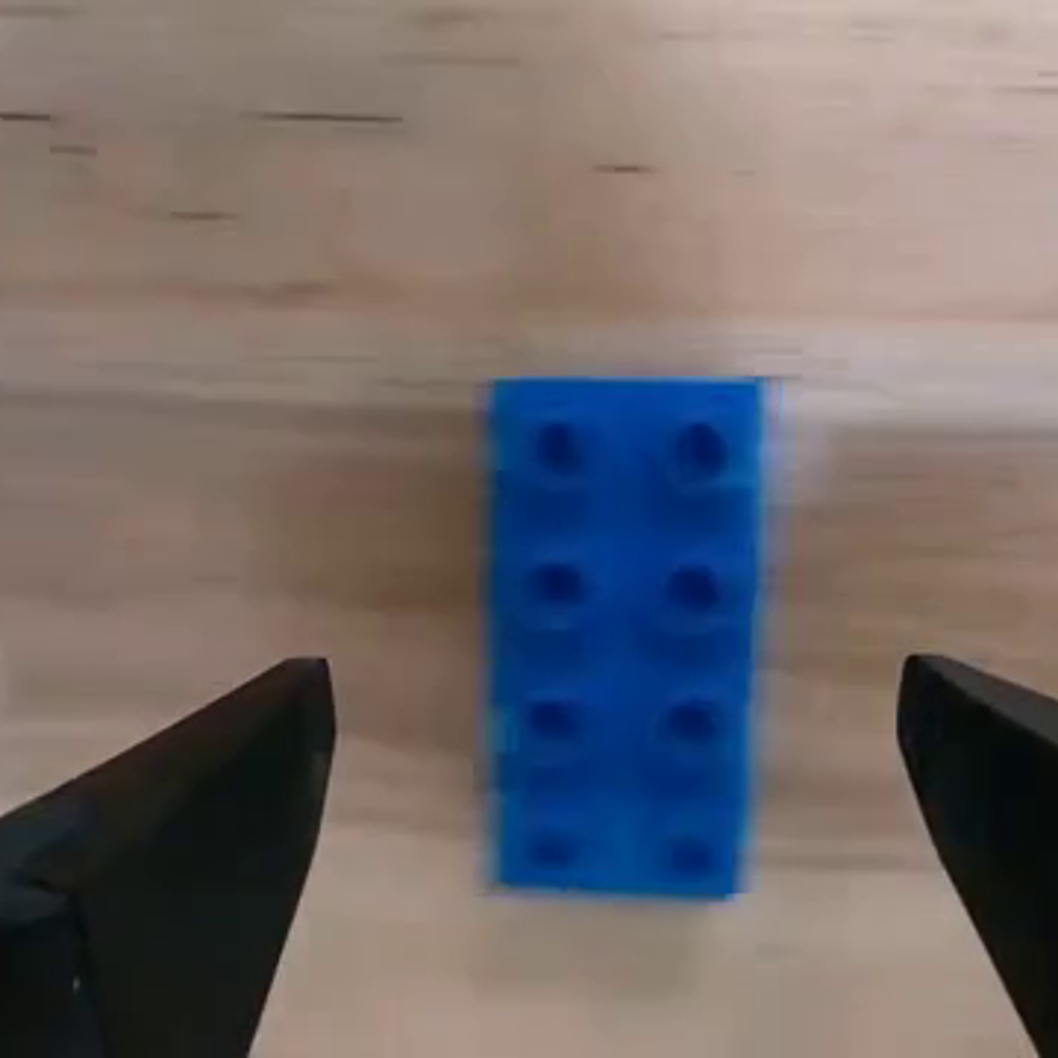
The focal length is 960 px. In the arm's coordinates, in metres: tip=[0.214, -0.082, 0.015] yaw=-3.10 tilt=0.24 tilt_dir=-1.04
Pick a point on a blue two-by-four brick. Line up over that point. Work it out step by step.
Blue two-by-four brick: at (630, 674)
Going straight down, the gripper lands at: (631, 677)
Gap right in the image ≈ 0.000 m
Gap up in the image ≈ 0.000 m
Image right, in the arm's axes = (cos(yaw), sin(yaw)) = (cos(-3.10), sin(-3.10)) = (-0.999, -0.042)
Image up, in the arm's axes = (-sin(yaw), cos(yaw)) = (0.042, -0.999)
Move = gap right × image right + gap up × image up = 0.000 × (-0.999, -0.042) + 0.000 × (0.042, -0.999) = (0.000, 0.000) m
Target = tip + move = (0.214, -0.082) + (0.000, 0.000) = (0.214, -0.082) m
Distance to move = √(0.000² + 0.000²) = 0.000 m
Lined up before the move (within 0.02 m)? 0.000 < 0.02, so yes
